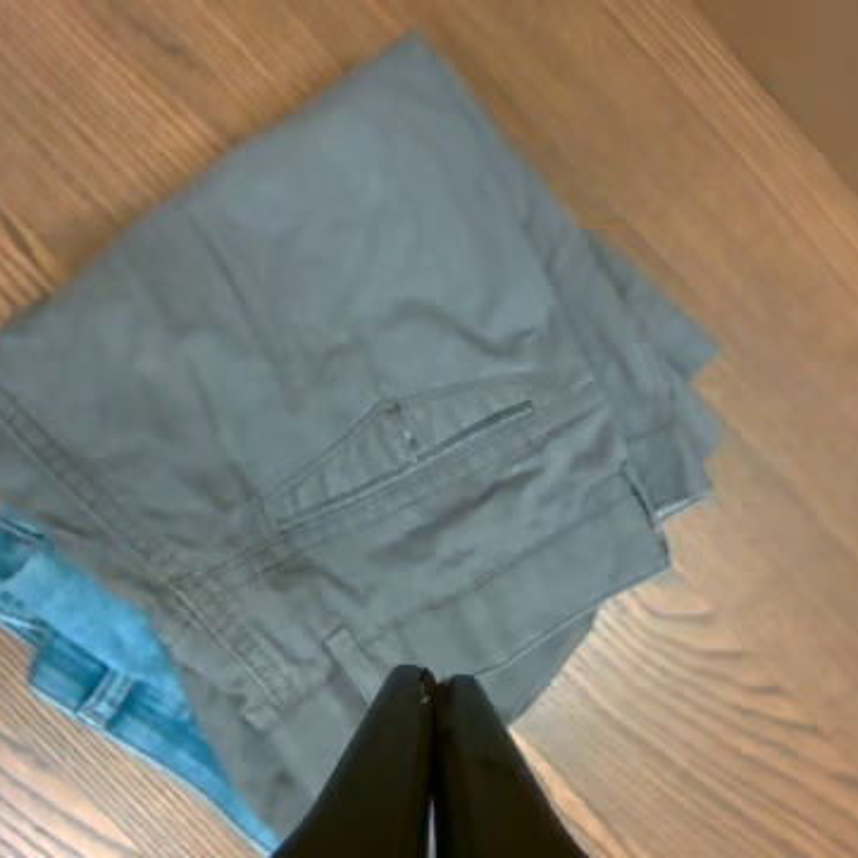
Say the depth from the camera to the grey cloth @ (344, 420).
Approximately 32.1 cm

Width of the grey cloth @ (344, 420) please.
Approximately 24.3 cm

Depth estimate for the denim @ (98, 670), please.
Approximately 32.8 cm

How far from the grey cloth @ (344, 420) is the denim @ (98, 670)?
Approximately 15.0 cm

